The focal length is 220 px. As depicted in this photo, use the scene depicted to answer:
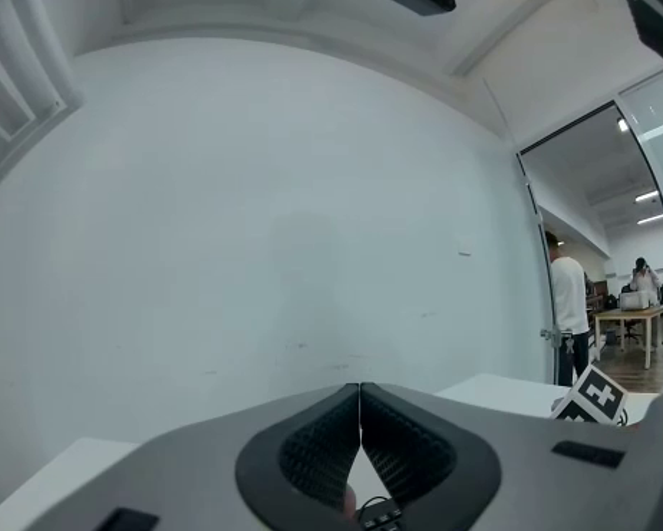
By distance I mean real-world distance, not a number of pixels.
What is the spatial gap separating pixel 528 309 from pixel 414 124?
1.35 m

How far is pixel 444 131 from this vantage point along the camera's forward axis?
109.6 centimetres

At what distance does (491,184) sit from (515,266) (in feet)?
1.82

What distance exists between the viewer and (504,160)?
129.4 centimetres

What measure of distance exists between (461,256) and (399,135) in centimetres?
67.0

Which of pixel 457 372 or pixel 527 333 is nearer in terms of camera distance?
pixel 457 372

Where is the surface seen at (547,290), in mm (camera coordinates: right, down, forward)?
(1644, 168, 1181)

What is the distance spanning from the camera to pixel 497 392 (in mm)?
490

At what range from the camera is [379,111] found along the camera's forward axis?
3.149ft

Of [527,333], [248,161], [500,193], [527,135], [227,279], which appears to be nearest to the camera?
[227,279]

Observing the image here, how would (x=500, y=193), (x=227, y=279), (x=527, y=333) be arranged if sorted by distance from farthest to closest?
(x=500, y=193), (x=527, y=333), (x=227, y=279)

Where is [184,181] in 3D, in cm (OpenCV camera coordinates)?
(-49.1, -28.1, 64.4)

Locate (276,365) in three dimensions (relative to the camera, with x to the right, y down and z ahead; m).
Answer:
(-0.173, 0.300, 0.617)

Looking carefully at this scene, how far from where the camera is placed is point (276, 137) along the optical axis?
768 millimetres

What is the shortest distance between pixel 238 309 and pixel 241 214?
0.975ft

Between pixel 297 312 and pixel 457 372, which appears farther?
pixel 457 372

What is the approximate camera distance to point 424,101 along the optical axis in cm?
110.9

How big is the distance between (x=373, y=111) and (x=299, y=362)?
3.782 feet

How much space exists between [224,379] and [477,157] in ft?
5.70

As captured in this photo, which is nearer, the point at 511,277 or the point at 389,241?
the point at 389,241

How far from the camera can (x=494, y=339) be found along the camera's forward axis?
90.0 centimetres

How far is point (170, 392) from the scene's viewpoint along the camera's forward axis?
513 mm

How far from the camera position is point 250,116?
2.477 feet
